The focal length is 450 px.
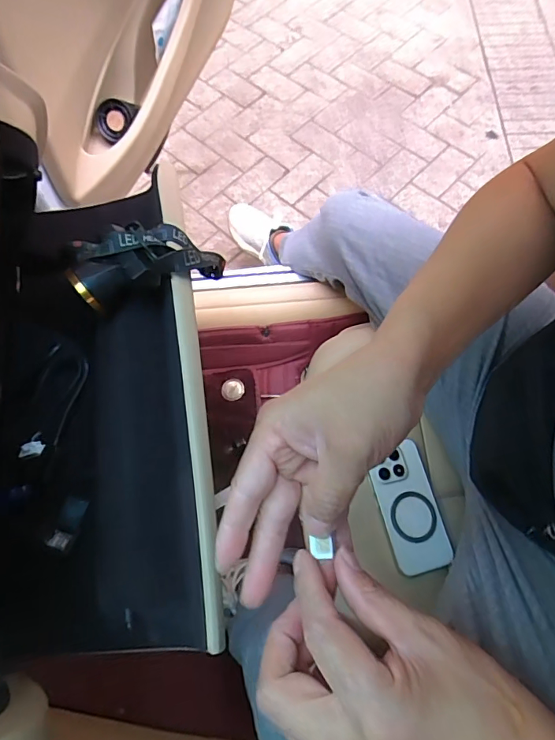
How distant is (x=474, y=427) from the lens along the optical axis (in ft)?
1.621

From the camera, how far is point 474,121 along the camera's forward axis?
1.582m

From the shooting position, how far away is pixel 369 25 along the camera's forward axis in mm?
1845

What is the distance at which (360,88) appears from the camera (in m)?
1.630

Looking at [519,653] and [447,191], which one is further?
[447,191]

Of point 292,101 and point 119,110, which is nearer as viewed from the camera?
point 119,110

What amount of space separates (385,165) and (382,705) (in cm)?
154.4

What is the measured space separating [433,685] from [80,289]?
0.362 meters

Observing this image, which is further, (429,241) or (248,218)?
(248,218)

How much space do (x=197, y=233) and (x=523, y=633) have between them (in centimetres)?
124.9

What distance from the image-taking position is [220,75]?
1686mm

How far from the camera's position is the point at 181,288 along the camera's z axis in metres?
0.421

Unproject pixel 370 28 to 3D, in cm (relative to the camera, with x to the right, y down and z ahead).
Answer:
(38.0, -138.9, 182.4)

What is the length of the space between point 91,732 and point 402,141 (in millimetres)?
1676

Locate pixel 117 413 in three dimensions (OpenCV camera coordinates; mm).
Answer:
(-149, 41, 417)

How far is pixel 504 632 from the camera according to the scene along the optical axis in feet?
1.082

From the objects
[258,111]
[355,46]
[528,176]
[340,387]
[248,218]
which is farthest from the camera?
[355,46]

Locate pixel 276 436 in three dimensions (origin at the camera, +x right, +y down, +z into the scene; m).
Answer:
(-0.001, 0.036, 0.243)

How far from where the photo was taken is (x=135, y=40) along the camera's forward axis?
33.40 inches

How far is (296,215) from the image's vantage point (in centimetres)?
135.5

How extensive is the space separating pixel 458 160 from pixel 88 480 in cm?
153.5

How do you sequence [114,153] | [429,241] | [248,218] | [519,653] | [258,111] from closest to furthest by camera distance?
[519,653], [429,241], [114,153], [248,218], [258,111]

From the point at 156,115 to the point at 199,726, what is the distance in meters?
0.908
